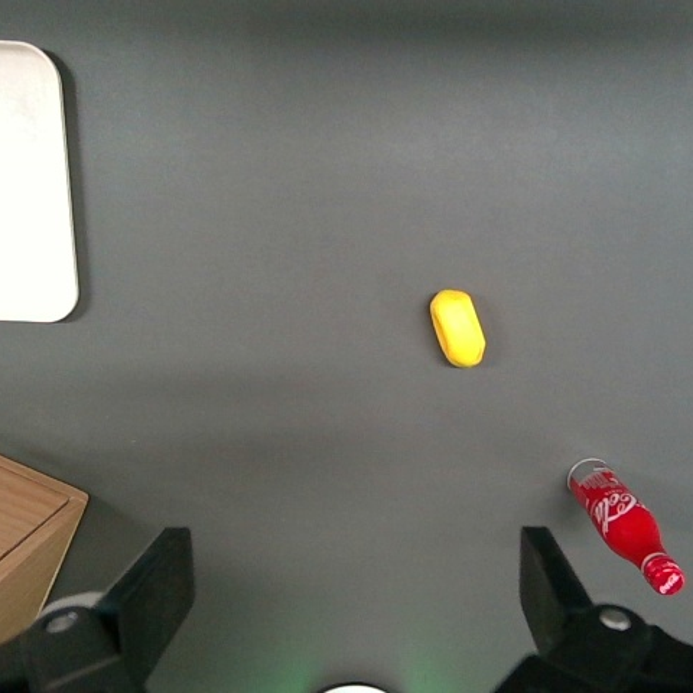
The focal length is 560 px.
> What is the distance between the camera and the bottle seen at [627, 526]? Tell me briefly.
506 mm.
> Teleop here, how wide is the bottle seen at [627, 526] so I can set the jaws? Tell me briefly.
It measures about 51 mm.
